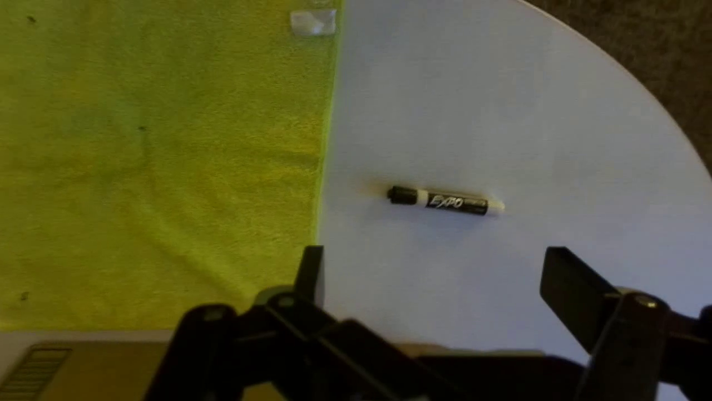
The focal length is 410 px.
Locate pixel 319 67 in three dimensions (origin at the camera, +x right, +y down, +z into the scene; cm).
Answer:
(-3.4, -11.8, 35.7)

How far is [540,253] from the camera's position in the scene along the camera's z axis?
46.2cm

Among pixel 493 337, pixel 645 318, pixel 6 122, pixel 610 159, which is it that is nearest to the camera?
pixel 645 318

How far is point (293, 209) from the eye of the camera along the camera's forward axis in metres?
0.41

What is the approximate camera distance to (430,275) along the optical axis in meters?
0.46

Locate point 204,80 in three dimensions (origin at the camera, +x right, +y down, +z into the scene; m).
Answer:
(-0.131, -0.105, 0.351)

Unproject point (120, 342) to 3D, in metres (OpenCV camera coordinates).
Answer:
(-0.254, 0.150, 0.439)

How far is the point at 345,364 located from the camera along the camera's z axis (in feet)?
0.28

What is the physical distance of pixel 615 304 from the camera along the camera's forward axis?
12.0 cm

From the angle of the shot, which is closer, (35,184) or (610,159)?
(35,184)

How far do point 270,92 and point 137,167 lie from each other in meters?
0.14

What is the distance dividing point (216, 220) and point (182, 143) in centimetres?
8.1

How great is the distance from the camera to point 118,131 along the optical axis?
360 mm

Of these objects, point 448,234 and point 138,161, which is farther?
point 448,234

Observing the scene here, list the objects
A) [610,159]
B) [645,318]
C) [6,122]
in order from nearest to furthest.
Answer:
1. [645,318]
2. [6,122]
3. [610,159]

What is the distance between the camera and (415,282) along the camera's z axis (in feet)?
1.51

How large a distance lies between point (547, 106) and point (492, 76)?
66 millimetres

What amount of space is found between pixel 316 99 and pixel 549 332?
1.318ft

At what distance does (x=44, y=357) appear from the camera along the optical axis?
1.355 ft

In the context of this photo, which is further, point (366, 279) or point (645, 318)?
point (366, 279)

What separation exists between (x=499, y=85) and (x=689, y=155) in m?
0.23

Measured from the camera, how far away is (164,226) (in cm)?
40.0

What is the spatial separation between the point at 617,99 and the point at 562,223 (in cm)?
13.7
